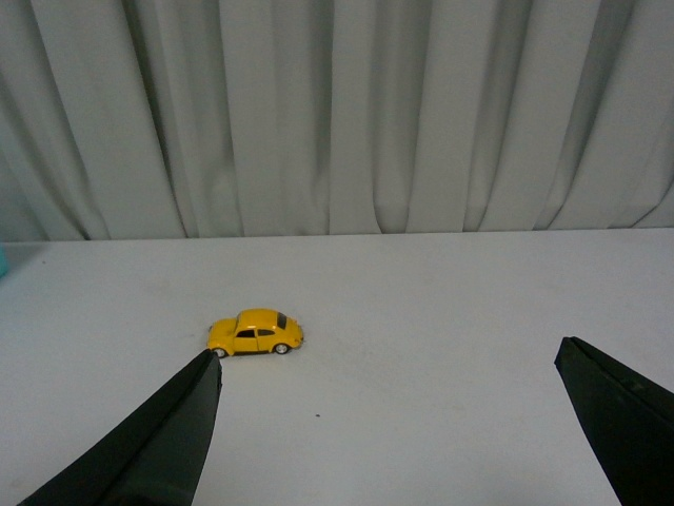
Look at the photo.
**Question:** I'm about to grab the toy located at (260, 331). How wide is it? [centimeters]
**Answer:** 5 cm.

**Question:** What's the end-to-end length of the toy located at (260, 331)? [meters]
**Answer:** 0.10 m.

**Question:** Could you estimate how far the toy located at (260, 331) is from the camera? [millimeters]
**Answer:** 438 mm.

